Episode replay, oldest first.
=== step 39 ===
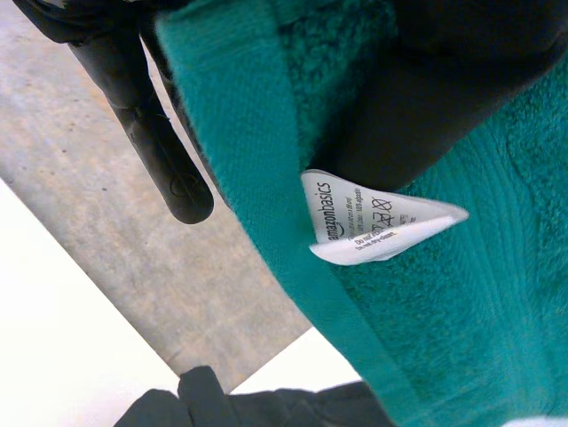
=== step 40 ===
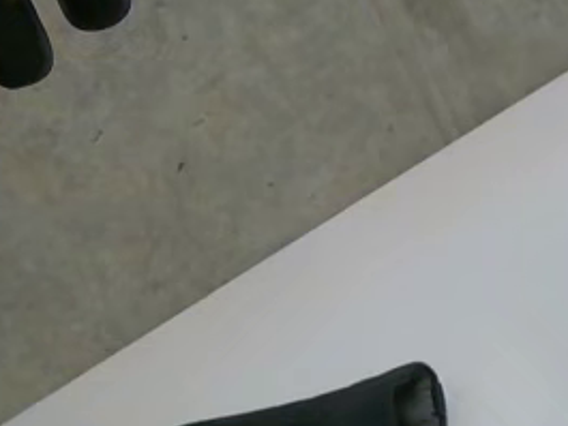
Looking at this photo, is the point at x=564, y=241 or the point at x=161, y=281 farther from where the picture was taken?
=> The point at x=161, y=281.
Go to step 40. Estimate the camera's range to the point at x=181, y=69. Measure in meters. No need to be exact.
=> 0.65 metres.
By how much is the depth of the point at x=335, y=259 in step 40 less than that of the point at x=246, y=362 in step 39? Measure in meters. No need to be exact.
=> 0.12 metres.
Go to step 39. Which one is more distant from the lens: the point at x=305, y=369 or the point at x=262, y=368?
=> The point at x=262, y=368.
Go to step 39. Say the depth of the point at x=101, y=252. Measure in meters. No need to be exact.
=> 0.64 metres.
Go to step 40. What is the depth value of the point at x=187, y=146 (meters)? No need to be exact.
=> 0.66 metres.
